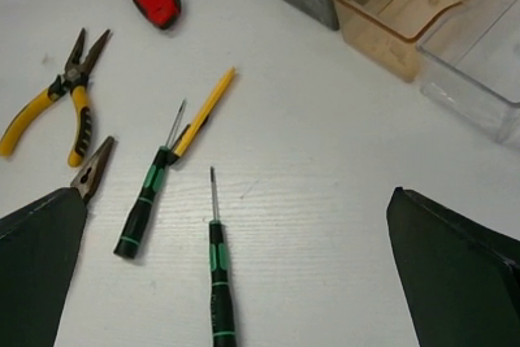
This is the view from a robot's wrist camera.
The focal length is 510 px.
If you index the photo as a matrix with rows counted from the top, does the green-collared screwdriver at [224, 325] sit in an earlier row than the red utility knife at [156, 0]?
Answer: No
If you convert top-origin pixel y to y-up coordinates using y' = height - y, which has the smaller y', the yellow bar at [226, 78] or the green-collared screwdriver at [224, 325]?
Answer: The green-collared screwdriver
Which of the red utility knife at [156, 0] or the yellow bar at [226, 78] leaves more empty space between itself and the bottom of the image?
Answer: The red utility knife
